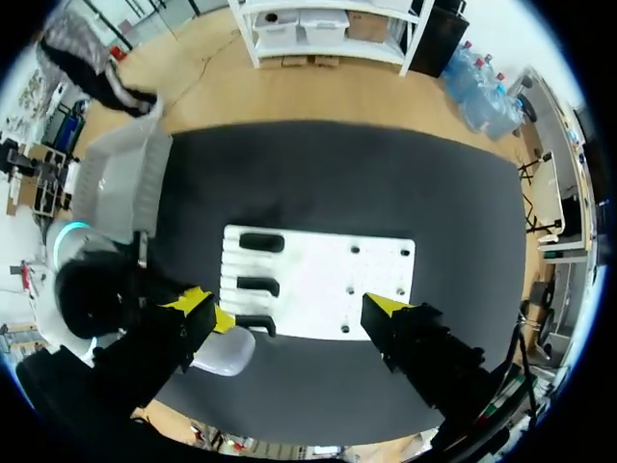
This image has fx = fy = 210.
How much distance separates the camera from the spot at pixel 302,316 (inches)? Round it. Looks like 11 in.
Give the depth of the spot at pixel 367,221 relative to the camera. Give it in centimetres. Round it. Close to 29 cm.
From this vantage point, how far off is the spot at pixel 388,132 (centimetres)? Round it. Close to 31 cm.
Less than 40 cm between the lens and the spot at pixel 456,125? No.
